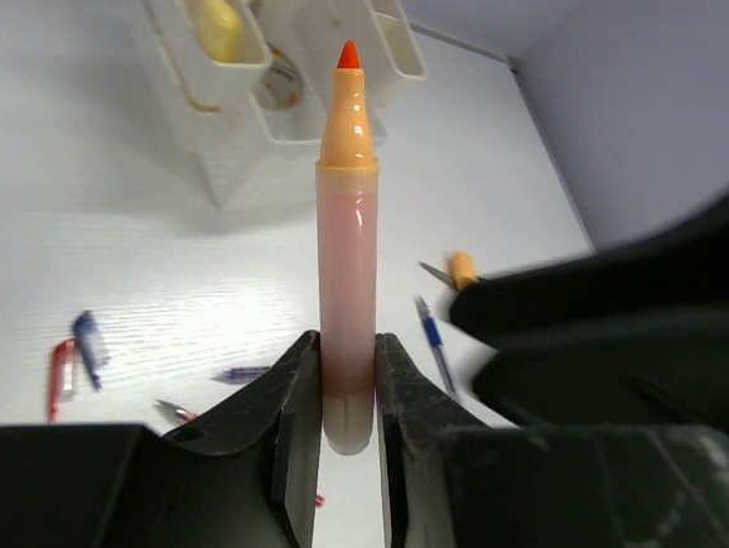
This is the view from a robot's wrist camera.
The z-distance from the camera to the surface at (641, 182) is seventy-seven centimetres.
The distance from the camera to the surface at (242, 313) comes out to thirty-eight centimetres.
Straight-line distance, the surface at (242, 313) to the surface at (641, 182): sixty-eight centimetres.
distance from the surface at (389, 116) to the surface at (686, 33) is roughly forty-eight centimetres
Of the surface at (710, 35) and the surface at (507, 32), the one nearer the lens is the surface at (710, 35).
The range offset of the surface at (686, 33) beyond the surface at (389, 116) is eleven centimetres.
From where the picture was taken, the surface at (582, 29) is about eighty-four centimetres away.
